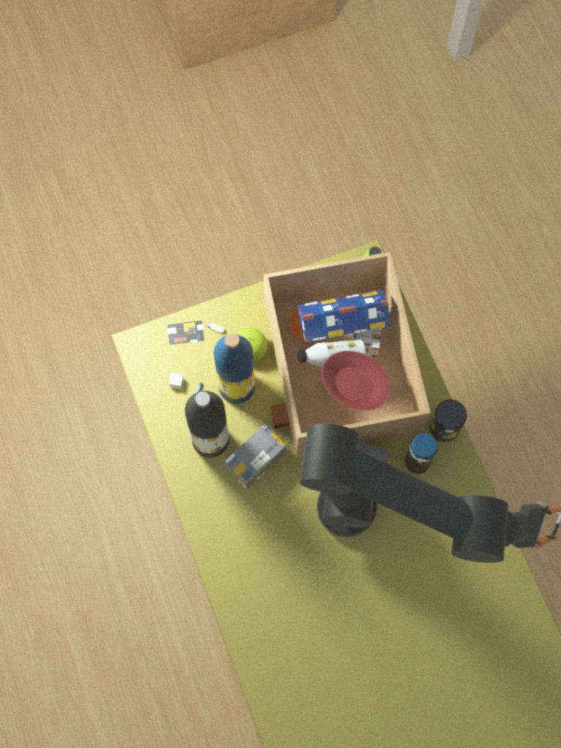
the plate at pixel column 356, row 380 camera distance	2.64 m.
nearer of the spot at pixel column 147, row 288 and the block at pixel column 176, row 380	The block at pixel column 176, row 380.
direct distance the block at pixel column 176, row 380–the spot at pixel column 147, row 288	1.07 m.
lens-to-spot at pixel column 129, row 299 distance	3.76 m.
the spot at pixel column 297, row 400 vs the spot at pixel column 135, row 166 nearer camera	The spot at pixel column 297, row 400.
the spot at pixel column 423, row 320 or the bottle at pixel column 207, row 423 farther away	The spot at pixel column 423, row 320.
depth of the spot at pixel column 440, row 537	2.66 m.
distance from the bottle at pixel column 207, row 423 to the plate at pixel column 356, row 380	0.37 m.
